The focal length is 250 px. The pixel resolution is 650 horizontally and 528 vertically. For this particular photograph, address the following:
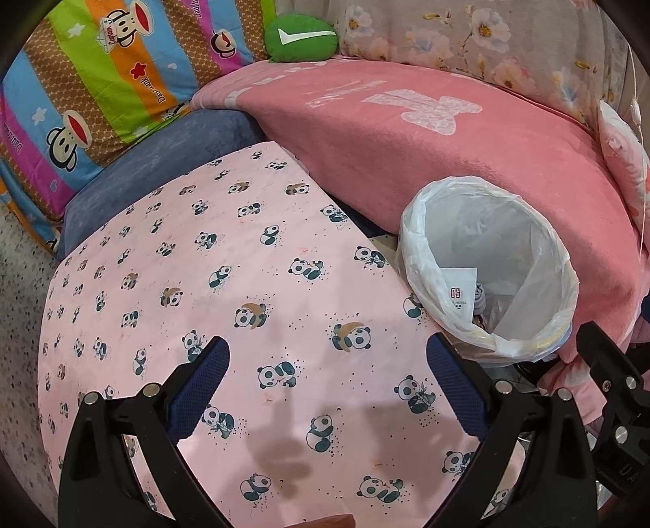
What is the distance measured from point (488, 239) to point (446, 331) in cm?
24.2

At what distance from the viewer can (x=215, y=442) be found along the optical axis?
0.551 ft

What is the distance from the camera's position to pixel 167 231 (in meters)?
0.34

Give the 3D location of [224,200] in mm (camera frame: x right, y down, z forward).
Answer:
(-159, -98, 360)

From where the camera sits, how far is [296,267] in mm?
272

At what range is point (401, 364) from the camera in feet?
0.65

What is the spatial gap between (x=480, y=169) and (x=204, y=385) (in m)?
0.42

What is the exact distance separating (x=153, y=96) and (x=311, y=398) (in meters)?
1.09

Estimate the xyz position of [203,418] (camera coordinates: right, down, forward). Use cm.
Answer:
(-11.5, 14.6, 18.2)

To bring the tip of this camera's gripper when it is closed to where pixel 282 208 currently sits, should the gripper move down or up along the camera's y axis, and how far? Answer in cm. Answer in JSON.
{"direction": "up", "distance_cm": 11.1}

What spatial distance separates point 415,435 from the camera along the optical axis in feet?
0.53

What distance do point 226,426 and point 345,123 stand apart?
51.1 centimetres

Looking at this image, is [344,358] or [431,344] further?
[344,358]

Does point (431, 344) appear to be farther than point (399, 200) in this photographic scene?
No

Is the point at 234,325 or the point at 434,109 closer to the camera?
the point at 234,325

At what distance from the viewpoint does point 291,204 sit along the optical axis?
0.34 metres

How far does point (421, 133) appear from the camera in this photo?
36.1cm

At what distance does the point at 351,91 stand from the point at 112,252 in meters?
0.63

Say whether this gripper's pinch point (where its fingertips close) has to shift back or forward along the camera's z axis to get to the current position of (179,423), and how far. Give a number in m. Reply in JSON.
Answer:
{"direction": "back", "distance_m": 0.071}

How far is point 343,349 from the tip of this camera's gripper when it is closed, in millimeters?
95

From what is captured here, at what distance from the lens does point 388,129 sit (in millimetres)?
388

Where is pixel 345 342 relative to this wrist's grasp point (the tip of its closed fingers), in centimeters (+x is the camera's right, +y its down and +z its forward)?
(1.8, 3.6, 8.8)

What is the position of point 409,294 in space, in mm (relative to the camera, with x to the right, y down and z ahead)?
(84, 30, 240)

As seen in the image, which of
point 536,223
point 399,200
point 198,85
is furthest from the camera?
point 198,85

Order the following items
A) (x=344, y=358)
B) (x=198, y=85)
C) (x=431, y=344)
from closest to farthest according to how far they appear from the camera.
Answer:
(x=431, y=344), (x=344, y=358), (x=198, y=85)

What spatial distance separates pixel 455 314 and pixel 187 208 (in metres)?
0.41

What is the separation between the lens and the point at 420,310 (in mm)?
227
